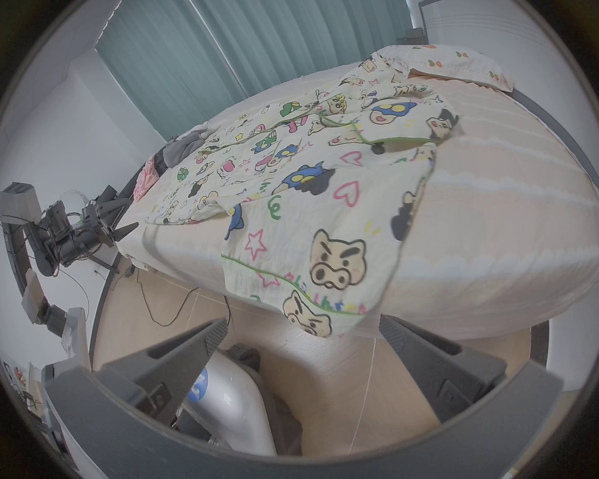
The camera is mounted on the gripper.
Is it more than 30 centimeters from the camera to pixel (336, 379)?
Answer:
Yes.
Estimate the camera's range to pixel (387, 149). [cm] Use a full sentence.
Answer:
The distance between the lens and pixel (387, 149) is 13.9 centimeters.
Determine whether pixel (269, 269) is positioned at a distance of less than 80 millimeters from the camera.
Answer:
No.
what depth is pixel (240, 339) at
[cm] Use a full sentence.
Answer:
The range from the camera to pixel (240, 339) is 52.4 centimeters.
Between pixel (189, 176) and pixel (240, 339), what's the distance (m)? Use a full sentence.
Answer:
Measured in 3D, the distance from pixel (189, 176) to pixel (240, 339) is 0.562 meters.
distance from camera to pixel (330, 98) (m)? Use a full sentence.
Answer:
From the lens, pixel (330, 98) is about 0.220 meters away.
